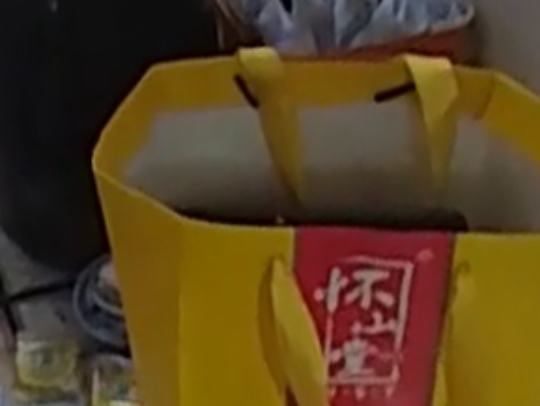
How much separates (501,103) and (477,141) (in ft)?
0.079

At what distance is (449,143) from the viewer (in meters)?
0.705

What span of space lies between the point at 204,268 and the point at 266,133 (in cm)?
13.5

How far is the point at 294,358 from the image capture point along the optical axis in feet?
2.069

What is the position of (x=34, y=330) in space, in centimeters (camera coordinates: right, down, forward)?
(-14.0, 7.6, 81.8)

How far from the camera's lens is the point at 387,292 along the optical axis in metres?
0.609

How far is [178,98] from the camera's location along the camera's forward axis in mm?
709

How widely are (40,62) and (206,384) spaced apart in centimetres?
23.9

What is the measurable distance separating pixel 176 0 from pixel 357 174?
156 millimetres

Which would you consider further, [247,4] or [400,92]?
[247,4]

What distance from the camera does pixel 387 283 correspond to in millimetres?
606

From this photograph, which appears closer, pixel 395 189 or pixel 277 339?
pixel 277 339

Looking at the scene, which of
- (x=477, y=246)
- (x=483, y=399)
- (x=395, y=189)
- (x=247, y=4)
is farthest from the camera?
(x=247, y=4)

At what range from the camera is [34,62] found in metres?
0.790

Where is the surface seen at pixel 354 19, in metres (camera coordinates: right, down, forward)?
(0.050, -0.109, 0.834)

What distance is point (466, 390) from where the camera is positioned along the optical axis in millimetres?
646

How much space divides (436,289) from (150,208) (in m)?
0.129

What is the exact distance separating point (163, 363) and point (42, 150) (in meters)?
0.192

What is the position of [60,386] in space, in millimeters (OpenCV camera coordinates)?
(-118, 104, 777)

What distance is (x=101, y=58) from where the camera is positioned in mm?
782

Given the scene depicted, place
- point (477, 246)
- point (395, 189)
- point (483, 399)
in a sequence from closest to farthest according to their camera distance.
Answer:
point (477, 246) < point (483, 399) < point (395, 189)

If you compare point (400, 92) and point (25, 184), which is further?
point (25, 184)

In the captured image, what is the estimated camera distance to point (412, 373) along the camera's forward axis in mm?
642
